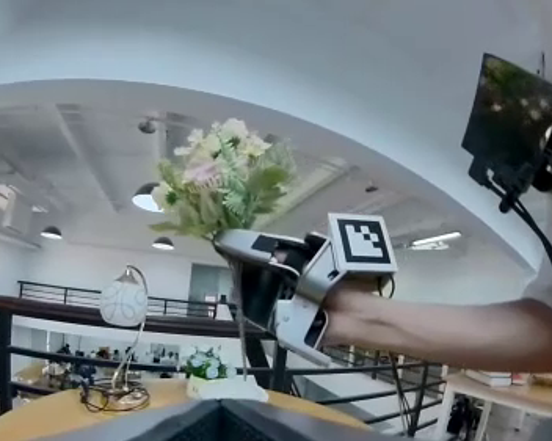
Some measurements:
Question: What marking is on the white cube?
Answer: A black and white square marker

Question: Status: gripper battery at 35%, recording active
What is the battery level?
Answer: 35%

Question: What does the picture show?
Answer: An arm with a gripper device holds a bunch of flowers above a table with a lamp, in a large indoor space with railings.

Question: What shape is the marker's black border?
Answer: Square

Question: Please determine whether the spot at pixel (358, 236) is closer to the camera than the spot at pixel (163, 116). Write 1 for yes and 0 for no.
Answer: 1

